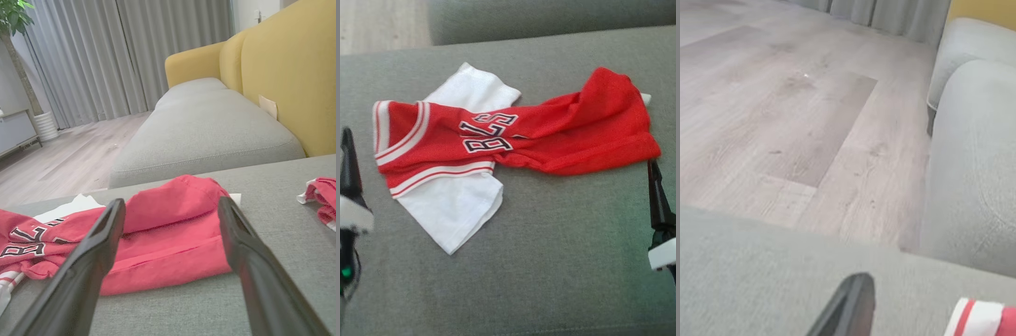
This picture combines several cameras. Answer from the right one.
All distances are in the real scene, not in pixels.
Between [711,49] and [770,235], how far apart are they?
1920 millimetres

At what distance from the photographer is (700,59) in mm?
2015

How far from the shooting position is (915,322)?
30.9 cm

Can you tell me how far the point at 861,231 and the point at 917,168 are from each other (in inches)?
18.37

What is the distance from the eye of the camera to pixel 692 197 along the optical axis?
3.661 ft

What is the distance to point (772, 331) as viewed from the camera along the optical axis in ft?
0.941

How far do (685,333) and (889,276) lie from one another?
0.489 ft

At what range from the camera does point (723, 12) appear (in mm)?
2856

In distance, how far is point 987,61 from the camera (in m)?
1.494

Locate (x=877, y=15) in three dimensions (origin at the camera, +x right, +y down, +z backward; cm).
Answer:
(23.0, -108.8, -368.3)

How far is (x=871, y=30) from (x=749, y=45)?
139.5cm

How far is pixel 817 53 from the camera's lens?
2577 millimetres

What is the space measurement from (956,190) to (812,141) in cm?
87.2

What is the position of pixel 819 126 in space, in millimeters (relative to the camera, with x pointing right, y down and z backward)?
(-84, -132, -1661)

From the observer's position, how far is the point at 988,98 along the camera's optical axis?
1.078 m

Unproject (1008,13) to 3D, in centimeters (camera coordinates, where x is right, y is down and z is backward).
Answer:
(87.7, -85.7, -263.8)

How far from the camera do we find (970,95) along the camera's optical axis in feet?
3.731

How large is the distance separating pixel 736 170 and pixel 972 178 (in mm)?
731
